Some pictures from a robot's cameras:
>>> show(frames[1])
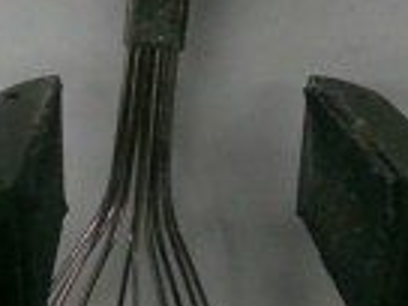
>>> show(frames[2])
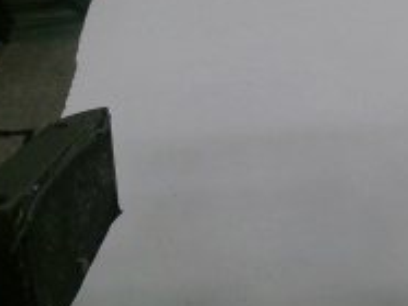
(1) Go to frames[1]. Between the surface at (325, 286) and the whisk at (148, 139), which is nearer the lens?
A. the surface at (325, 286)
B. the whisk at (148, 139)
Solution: B
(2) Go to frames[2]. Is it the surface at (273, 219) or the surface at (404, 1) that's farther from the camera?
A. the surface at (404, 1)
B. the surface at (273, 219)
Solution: A
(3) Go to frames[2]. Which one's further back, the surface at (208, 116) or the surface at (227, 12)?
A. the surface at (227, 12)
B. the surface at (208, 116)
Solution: A
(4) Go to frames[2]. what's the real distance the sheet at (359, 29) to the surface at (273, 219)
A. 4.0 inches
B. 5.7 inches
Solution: A
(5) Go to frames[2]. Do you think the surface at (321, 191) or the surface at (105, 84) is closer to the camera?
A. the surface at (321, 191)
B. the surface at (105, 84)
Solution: A
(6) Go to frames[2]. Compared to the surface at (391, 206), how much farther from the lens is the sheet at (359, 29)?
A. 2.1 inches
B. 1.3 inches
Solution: A
